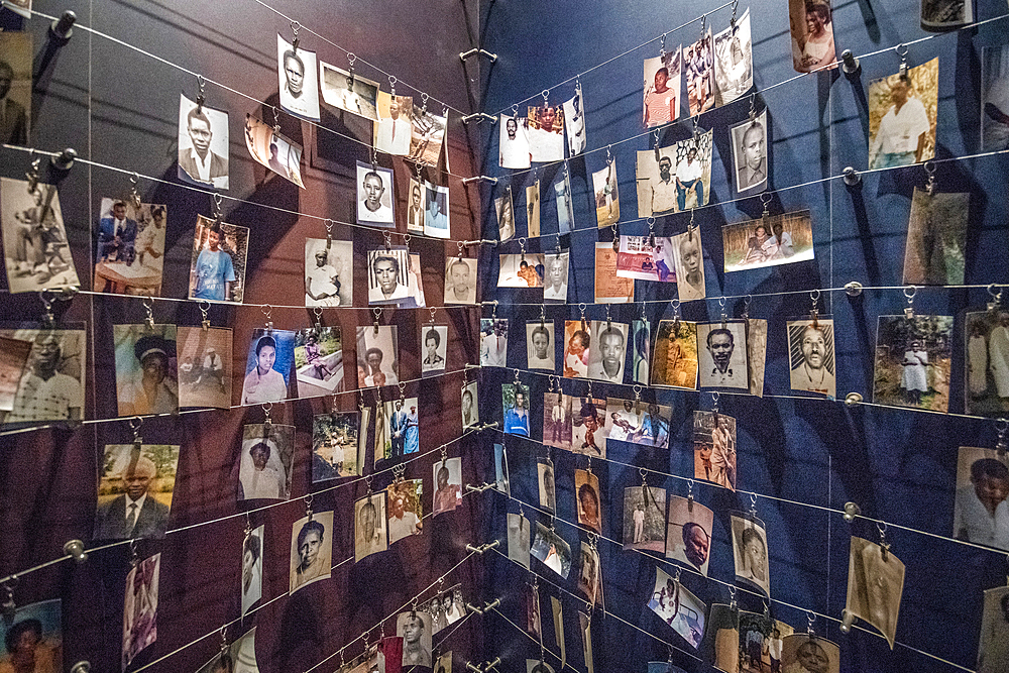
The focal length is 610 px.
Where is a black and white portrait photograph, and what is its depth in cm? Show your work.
Position in the image: (875, 586)
Opposite edges: (864, 539), (891, 649)
Size in pixels = √((891 − 864)² + (649 − 539)²) = 113 px
Real size ≈ 15.0 cm
Depth = focal length × real size / size in pixels = 610 × 15.0 / 113 = 81.0 cm
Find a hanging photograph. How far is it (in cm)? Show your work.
Position in the image: (903, 117)
Opposite edges: (888, 167), (920, 65)
Size in pixels = √((920 − 888)² + (167 − 65)²) = 107 px
Real size ≈ 13.6 cm
Depth = focal length × real size / size in pixels = 610 × 13.6 / 107 = 77.5 cm
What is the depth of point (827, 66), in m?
0.81
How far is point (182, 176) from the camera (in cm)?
80.9
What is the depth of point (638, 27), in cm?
103.0
